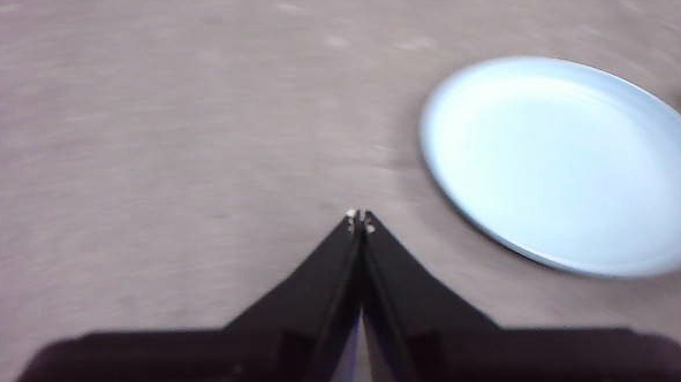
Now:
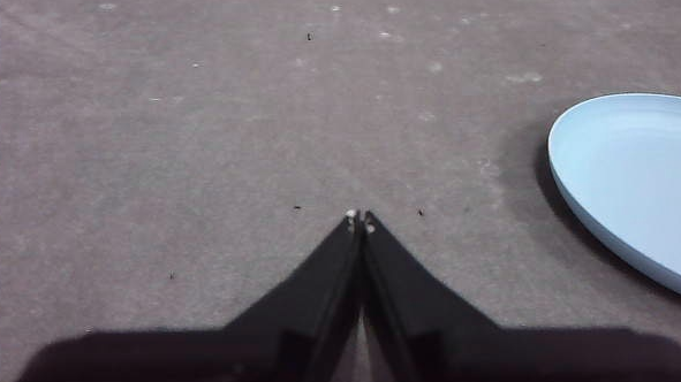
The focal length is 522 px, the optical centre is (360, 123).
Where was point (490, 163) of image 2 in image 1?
[384, 146]
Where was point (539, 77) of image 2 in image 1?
[430, 41]
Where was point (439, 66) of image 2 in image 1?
[339, 39]
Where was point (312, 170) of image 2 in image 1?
[230, 178]
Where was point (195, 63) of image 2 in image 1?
[104, 71]
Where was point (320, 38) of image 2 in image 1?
[223, 21]
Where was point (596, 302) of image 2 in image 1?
[463, 264]
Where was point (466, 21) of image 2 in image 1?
out of view
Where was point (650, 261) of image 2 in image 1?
[499, 232]
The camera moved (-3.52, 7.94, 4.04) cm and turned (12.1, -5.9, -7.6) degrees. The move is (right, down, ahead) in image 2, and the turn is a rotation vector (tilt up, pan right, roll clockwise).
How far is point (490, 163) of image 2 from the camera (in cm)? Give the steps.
Same point in image 1: (384, 146)
Lens distortion: small
Corrected for the turn = (384, 146) rotated by (-12.1, 5.9, 7.6) degrees = (429, 267)
Shift in y = 267 − 163 = 104 px
Pixels from centre = 267 − 123 = 144 px
Depth = (focal length × move down − pixels from centre × move ahead) / shift = (522 × 7.94 − 144 × 4.04) / 104 = (4144.68 − 581.76) / 104 = 3562.92 / 104 = 34.3 cm
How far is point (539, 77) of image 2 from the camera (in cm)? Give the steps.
Same point in image 1: (430, 41)
Lens distortion: small
Corrected for the turn = (430, 41) rotated by (-12.1, 5.9, 7.6) degrees = (488, 165)
Shift in y = 165 − 77 = 88 px
Pixels from centre = 165 − 123 = 42 px
Depth = (focal length × move down − pixels from centre × move ahead) / shift = (522 × 7.94 − 42 × 4.04) / 88 = (4144.68 − 169.68) / 88 = 3975 / 88 = 45.2 cm
